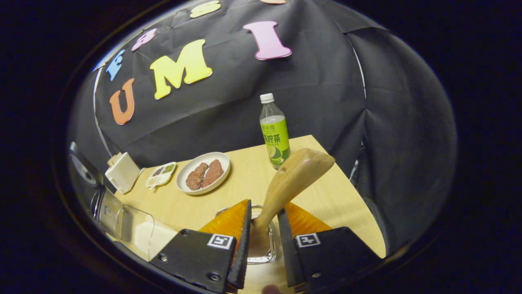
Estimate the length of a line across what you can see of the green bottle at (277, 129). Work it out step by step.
True size ≈ 5.7 cm
Edge pixels: (262, 133), (286, 128)
Size in pixels = √((286 - 262)² + (133 - 128)²) = 25 px
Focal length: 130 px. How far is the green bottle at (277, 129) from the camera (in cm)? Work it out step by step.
Distance = focal length × true size / size in pixels = 130 × 5.7 / 25 = 29.6 cm
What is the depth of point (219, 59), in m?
0.437
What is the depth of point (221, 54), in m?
0.426
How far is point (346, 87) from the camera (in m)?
0.477
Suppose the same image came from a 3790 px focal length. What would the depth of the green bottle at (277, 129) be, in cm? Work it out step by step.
Distance = focal length × true size / size in pixels = 3790 × 5.7 / 25 = 864.1 cm
